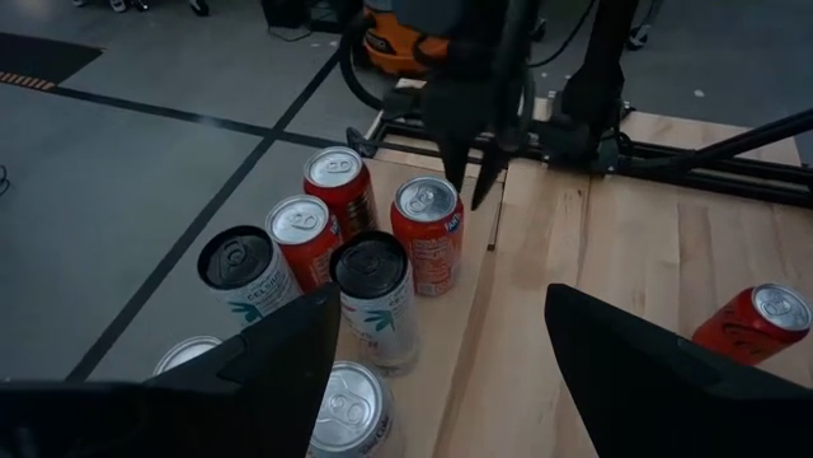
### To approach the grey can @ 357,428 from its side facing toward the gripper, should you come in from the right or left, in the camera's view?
Right

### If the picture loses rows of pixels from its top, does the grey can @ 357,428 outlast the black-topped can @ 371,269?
Yes

